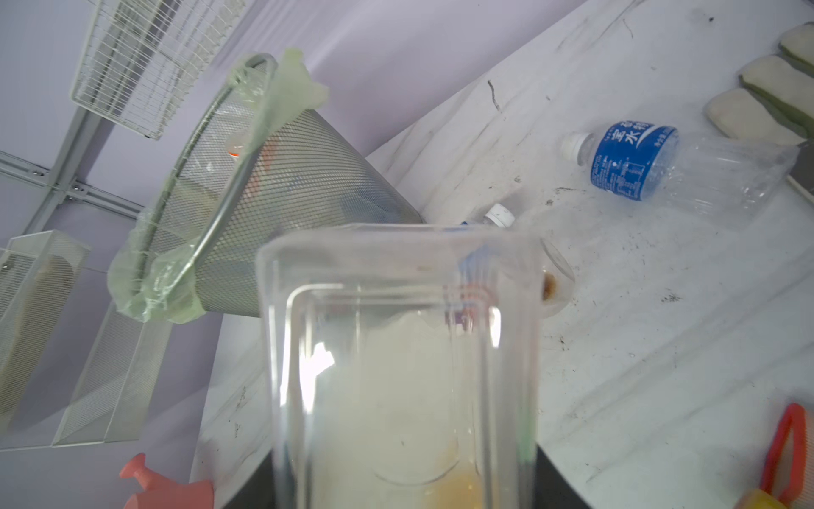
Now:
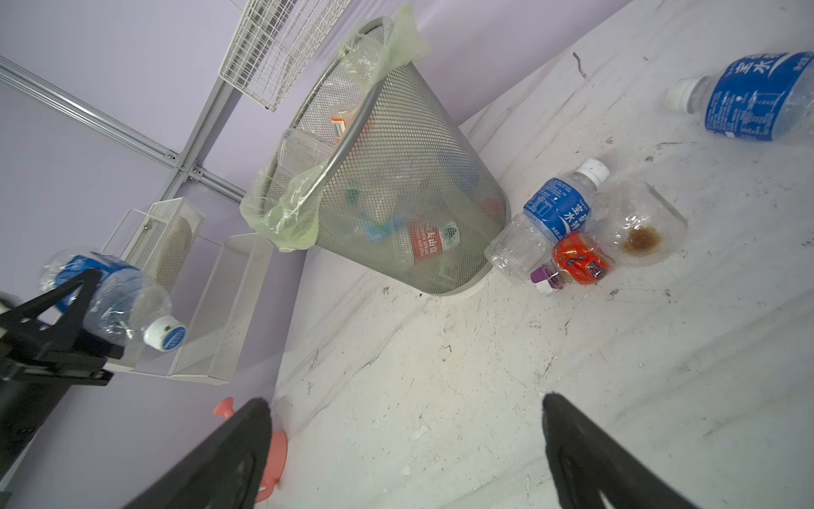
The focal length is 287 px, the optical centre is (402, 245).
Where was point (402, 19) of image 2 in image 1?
[286, 64]
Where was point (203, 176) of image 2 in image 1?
[88, 194]
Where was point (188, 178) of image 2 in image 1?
[67, 198]
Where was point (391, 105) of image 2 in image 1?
[275, 171]
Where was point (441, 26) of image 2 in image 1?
[356, 43]
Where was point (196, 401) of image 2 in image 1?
[96, 465]
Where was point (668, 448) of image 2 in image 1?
hidden
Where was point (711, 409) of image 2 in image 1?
[592, 455]
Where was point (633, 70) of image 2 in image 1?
[538, 109]
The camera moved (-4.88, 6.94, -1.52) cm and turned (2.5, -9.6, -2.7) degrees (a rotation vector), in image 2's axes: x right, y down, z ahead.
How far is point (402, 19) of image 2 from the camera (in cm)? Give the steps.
In image 1: (286, 64)
Lens distortion: small, but non-square pixels can throw off triangulation
Depth by eye ≈ 26.8 cm
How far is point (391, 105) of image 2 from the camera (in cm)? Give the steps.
In image 1: (275, 171)
Lens distortion: small, but non-square pixels can throw off triangulation
Depth by eye ≈ 25.6 cm
